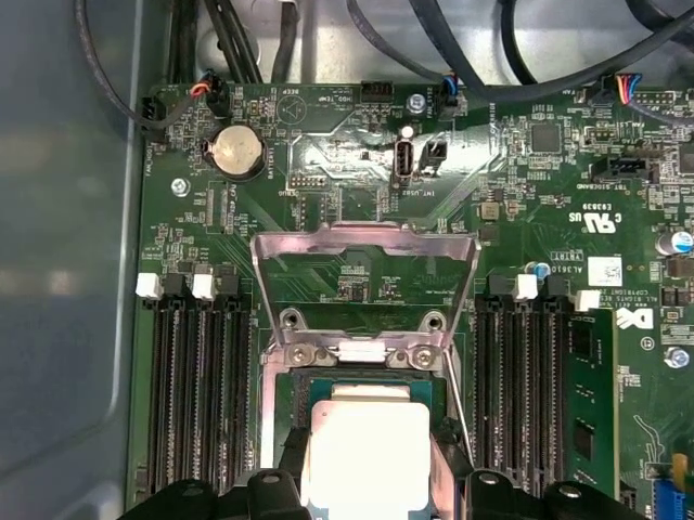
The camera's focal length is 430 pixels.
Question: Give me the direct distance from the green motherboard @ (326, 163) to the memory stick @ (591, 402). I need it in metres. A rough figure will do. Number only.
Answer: 0.13

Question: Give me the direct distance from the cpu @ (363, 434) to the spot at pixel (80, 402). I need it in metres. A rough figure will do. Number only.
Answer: 0.10

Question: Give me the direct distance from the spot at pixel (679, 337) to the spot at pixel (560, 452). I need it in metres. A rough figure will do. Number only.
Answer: 0.06

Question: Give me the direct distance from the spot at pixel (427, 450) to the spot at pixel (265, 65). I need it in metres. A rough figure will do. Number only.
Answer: 0.18

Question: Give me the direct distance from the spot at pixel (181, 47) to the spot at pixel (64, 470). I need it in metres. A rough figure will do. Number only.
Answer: 0.18

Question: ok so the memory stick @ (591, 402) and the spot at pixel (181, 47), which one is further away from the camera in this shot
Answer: spot at pixel (181, 47)

